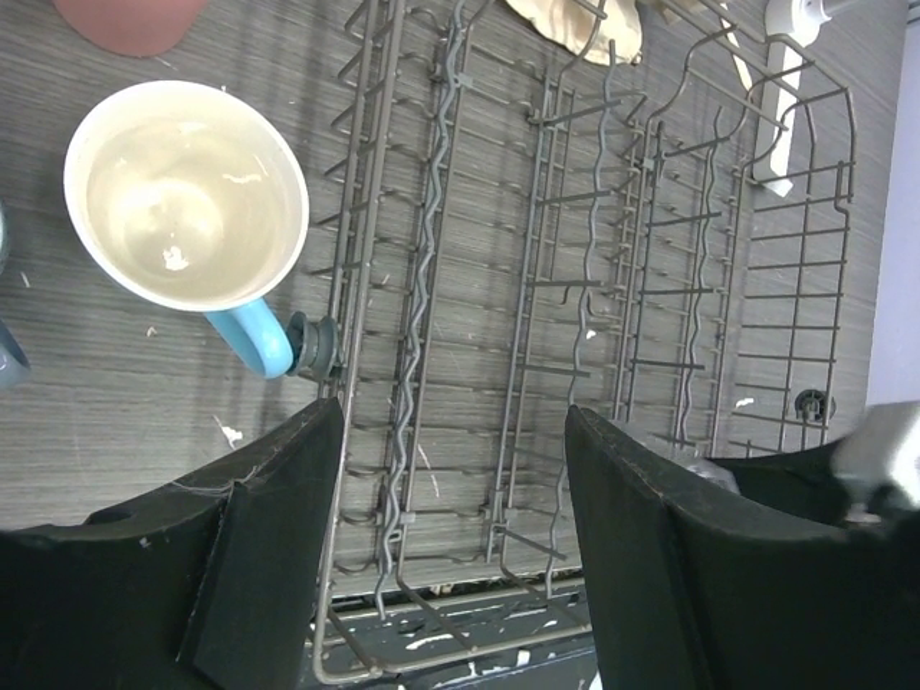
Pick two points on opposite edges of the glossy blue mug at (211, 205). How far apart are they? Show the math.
Real span ≈ 8.1 cm
Edges: (149, 301), (267, 120)
Apparent span = √((267 - 149)² + (301 - 120)²) = 216 px
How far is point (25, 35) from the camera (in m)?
0.254
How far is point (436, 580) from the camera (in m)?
0.387
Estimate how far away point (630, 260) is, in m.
0.473
